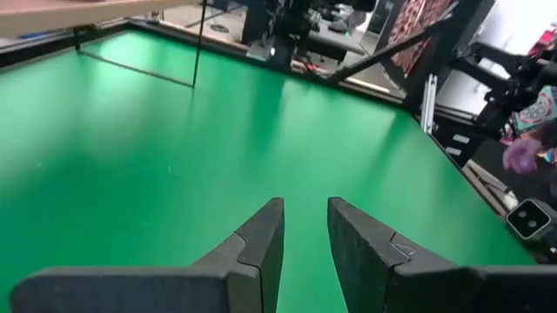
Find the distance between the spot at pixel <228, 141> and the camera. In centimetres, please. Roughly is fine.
Roughly 38 cm.
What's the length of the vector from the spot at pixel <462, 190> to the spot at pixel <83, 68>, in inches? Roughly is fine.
Roughly 25 in.
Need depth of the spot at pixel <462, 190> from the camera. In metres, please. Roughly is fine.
Roughly 0.45 m.
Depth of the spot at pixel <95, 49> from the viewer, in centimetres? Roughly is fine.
Roughly 50 cm.
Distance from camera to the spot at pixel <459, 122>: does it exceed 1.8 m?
No.
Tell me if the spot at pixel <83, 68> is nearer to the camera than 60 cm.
Yes.
